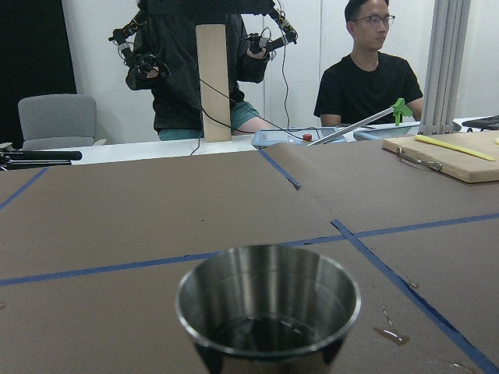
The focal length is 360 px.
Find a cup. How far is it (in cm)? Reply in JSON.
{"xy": [263, 309], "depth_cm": 15.1}
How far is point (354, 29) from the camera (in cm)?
167.6
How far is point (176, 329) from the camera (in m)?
0.253
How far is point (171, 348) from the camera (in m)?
0.236
